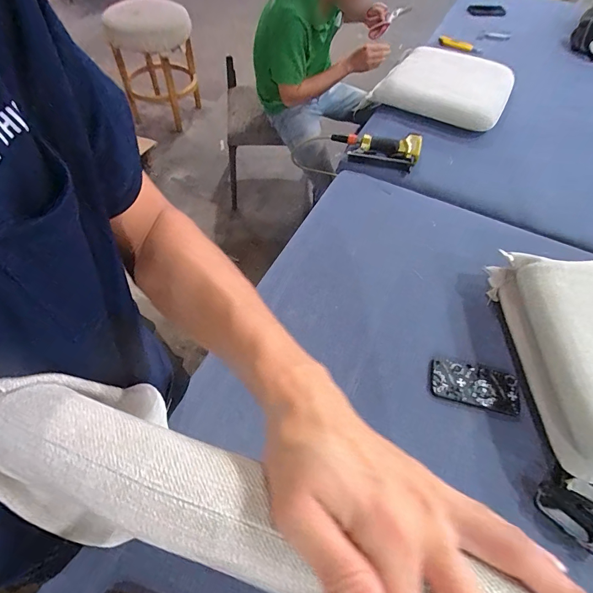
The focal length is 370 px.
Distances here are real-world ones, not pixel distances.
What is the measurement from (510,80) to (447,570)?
146.7 centimetres

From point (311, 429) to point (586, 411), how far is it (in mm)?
550

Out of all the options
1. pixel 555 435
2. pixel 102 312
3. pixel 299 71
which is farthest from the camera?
pixel 299 71

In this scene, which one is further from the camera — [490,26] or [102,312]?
[490,26]

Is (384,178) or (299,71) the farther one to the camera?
(299,71)

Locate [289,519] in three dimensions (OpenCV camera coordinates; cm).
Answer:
(-0.3, 10.3, 17.0)

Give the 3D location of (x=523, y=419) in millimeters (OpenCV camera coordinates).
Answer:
(411, 222, 669)

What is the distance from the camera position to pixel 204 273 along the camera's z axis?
309mm

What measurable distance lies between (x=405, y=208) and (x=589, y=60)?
3.728 feet

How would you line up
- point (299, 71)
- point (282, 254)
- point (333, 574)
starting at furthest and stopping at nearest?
point (299, 71) > point (282, 254) > point (333, 574)

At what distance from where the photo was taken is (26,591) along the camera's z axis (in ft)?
1.540

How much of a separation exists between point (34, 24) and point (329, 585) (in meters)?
0.318

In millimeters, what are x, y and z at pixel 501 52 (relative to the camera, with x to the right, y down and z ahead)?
(834, -994, 1506)

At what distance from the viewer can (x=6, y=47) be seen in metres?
0.194

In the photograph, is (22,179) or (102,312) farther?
(102,312)

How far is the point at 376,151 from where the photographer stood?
1.057 meters

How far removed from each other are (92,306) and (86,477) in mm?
135

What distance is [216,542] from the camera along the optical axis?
0.186 m

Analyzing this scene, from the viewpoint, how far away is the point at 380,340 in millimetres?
774

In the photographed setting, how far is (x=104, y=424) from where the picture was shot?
0.745 feet

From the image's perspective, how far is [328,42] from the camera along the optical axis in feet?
4.552

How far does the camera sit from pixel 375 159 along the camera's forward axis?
3.474ft

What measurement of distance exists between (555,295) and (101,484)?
2.444 feet
